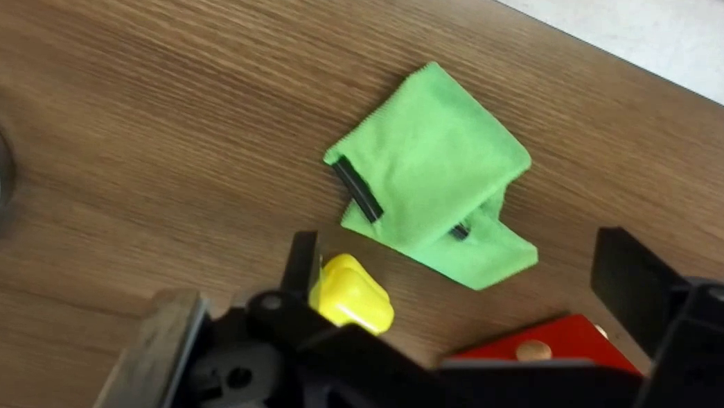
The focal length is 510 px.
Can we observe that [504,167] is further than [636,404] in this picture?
Yes

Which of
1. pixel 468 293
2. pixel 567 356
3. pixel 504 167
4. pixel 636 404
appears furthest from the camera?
pixel 468 293

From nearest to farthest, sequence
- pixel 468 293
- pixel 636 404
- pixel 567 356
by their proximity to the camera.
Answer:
pixel 636 404, pixel 567 356, pixel 468 293

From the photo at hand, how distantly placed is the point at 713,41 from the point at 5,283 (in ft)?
4.111

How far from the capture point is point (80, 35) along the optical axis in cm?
31.3

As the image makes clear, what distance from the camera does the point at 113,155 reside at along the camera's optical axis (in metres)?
0.338

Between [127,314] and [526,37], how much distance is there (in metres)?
0.342

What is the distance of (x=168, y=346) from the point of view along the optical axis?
9.9 centimetres

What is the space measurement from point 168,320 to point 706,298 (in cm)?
11.7

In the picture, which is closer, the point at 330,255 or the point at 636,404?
the point at 636,404

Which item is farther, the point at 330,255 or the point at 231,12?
the point at 330,255

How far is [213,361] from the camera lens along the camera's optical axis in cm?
10.9

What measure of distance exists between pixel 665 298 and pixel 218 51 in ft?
0.934

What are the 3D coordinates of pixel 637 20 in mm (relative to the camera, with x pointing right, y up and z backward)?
(557, 371, -1009)

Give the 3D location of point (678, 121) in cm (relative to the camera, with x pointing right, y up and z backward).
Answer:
(23.0, 6.0, -36.2)

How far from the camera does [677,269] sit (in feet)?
1.314

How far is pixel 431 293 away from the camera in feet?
1.282

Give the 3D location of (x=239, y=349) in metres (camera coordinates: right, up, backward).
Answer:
(-0.026, -0.031, -0.111)

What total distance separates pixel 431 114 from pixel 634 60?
3.020 ft

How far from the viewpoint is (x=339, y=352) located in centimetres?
9.0

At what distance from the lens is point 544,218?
0.378m

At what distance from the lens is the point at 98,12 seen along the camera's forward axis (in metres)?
0.310

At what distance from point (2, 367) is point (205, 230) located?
0.183 metres
